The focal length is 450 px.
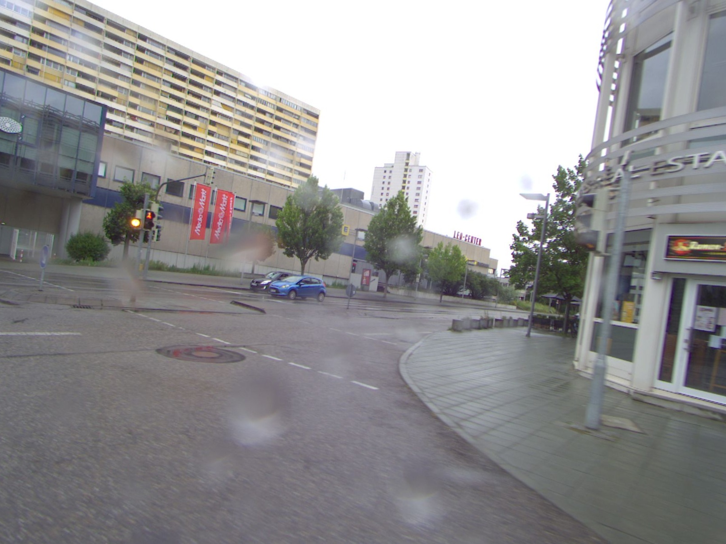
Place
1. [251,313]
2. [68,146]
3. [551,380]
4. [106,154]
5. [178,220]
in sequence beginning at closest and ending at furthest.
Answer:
1. [551,380]
2. [251,313]
3. [68,146]
4. [106,154]
5. [178,220]

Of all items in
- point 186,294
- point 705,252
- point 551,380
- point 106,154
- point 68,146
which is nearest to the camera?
point 705,252

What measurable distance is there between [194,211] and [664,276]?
38668mm

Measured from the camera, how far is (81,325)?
338 inches

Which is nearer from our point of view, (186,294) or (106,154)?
(186,294)

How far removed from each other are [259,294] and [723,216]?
22.5m

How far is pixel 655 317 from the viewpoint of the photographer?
8.72 meters

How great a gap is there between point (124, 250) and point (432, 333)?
36498 millimetres

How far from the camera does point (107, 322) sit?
9.30 meters

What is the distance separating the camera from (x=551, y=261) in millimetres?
24970

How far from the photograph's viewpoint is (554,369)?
35.8 feet

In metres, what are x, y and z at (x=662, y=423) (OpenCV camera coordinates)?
(5.58, 2.73, 8.37)

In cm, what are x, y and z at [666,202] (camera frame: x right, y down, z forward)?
(589, -130, 885)

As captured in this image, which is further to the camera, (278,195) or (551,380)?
(278,195)

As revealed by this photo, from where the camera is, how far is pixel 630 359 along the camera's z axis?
30.1 ft

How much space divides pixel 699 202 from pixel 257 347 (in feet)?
28.8

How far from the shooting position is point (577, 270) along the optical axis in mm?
24132

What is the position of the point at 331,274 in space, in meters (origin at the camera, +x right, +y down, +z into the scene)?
(-4.37, 0.36, 60.05)

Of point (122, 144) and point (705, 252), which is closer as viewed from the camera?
point (705, 252)

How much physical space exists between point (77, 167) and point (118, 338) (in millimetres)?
32240

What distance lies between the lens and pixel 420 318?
24.8 metres

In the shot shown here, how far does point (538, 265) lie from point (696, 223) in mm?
16558

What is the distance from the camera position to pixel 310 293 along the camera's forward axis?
27.0 m
